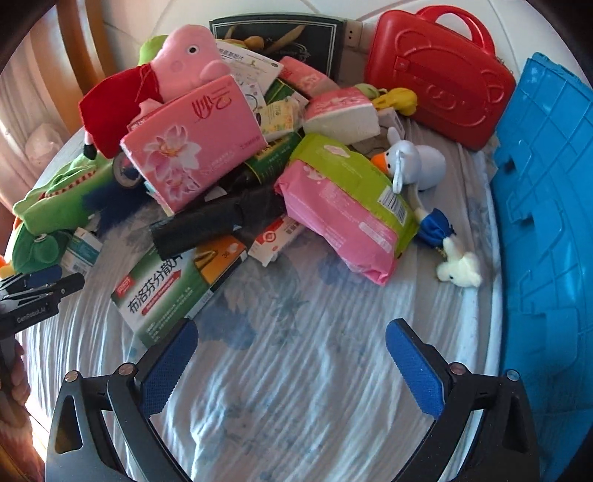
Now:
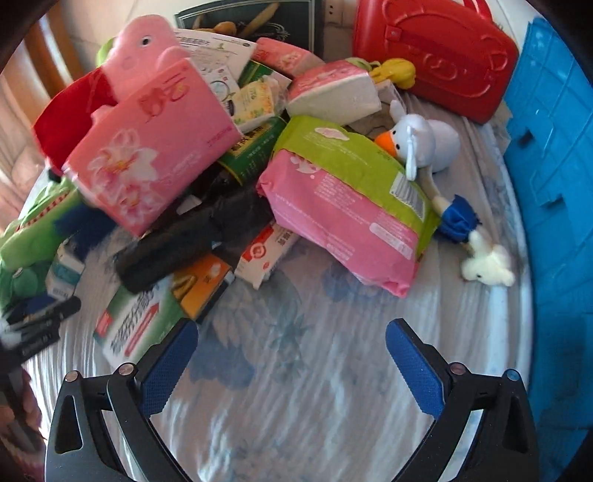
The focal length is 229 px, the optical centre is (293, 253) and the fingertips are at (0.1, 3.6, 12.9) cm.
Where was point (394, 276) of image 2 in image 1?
[375, 264]
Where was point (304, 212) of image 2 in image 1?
[311, 208]
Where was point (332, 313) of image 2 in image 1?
[324, 292]
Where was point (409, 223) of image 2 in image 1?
[390, 225]
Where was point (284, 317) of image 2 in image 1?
[285, 292]
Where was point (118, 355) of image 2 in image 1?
[135, 313]
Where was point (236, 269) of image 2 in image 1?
[249, 249]
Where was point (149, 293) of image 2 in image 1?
[173, 262]
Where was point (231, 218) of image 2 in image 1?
[252, 207]
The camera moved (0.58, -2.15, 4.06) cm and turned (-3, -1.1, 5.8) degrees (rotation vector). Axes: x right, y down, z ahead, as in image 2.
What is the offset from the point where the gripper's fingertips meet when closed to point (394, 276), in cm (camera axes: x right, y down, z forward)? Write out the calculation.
In image 1: (375, 264)
Lens distortion: small
With the camera's turn undone = (375, 264) rotated by (3, 1.1, -5.8) degrees = (380, 243)
Parallax in y = 243 - 276 = -33 px
Pixels from centre = 243 - 253 = -10 px
Depth = (focal length · move down - pixels from centre · move ahead) / parallax = (229 · (-2.15) - (-10) · 4.06) / (-33) = (-492.35 - (-40.6)) / (-33) = -451.75 / (-33) = 13.7 cm
Right of the camera ≈ 6.5 cm
Down from the camera ≈ 1.5 cm
From the fingertips = (right, down, depth) - fingertips = (6.5, 1.5, 13.7) - (0.1, 3.6, 12.9) = (6.4, -2.1, 0.8) cm
Between the fingers? no
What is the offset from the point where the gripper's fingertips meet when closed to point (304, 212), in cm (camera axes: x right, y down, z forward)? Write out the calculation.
In image 1: (311, 208)
Lens distortion: small
With the camera's turn undone = (311, 208) rotated by (3, 1.1, -5.8) degrees = (310, 194)
Parallax in y = 194 - 212 = -18 px
Pixels from centre = 194 - 253 = -59 px
Depth = (focal length · move down - pixels from centre · move ahead) / parallax = (229 · (-2.15) - (-59) · 4.06) / (-18) = (-492.35 - (-239.54)) / (-18) = -252.81 / (-18) = 14.0 cm
Right of the camera = (x - centre x) · depth / focal length = (304 - 293) · 14.0 / 229 = 0.7 cm
Down from the camera = (y - centre y) · depth / focal length = (212 - 253) · 14.0 / 229 = -2.5 cm
From the fingertips = (right, down, depth) - fingertips = (0.7, -2.5, 14.0) - (0.1, 3.6, 12.9) = (0.6, -6.1, 1.1) cm
Between the fingers? no
